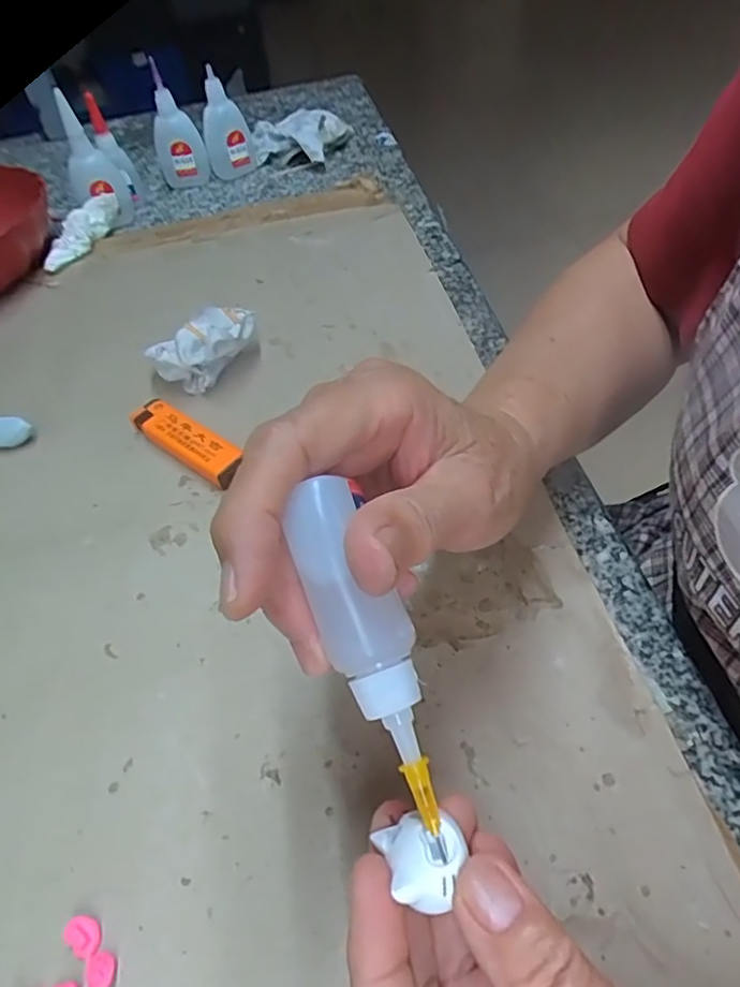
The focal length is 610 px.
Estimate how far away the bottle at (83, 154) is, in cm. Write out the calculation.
Endpoints: (55, 100), (134, 208)
Real size ≈ 11.2 cm
Apparent size = √((134 − 55)² + (208 − 100)²) = 134 px
Depth = focal length × real size / apparent size = 610 × 11.2 / 134 = 51.0 cm
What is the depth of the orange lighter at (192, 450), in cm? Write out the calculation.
Endpoints: (138, 409), (234, 475)
Real size ≈ 6.6 cm
Apparent size = √((234 − 138)² + (475 − 409)²) = 116 px
Depth = focal length × real size / apparent size = 610 × 6.6 / 116 = 34.7 cm
